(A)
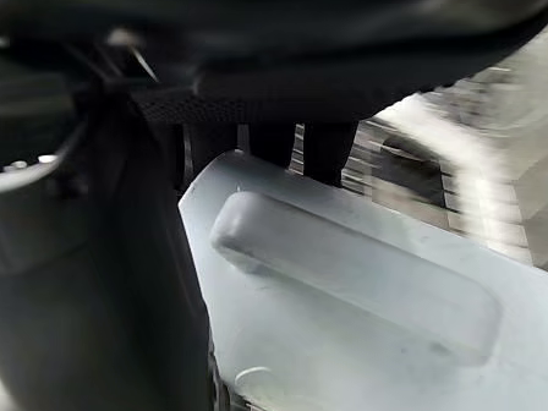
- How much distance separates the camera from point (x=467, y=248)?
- 10.7 centimetres
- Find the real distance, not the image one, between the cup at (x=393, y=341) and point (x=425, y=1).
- 6.9 centimetres
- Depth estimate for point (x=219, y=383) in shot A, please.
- 7.8 centimetres
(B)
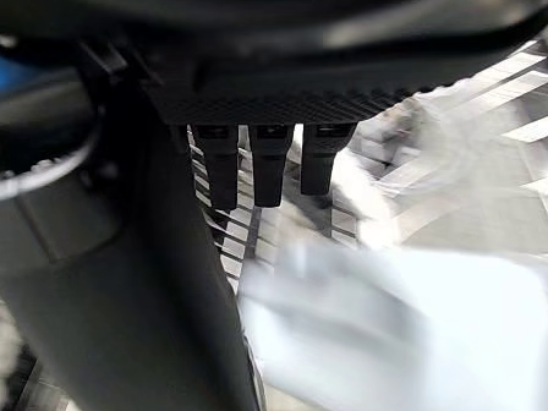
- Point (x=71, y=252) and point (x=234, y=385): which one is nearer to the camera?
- point (x=71, y=252)
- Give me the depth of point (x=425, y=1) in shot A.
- 4.7 centimetres
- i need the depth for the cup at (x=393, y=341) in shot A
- 8.6 centimetres
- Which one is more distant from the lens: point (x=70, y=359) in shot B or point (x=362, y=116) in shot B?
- point (x=362, y=116) in shot B
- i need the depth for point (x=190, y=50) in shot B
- 5.3 centimetres
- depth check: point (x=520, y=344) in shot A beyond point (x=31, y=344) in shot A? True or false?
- true
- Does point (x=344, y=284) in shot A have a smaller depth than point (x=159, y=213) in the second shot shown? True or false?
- false
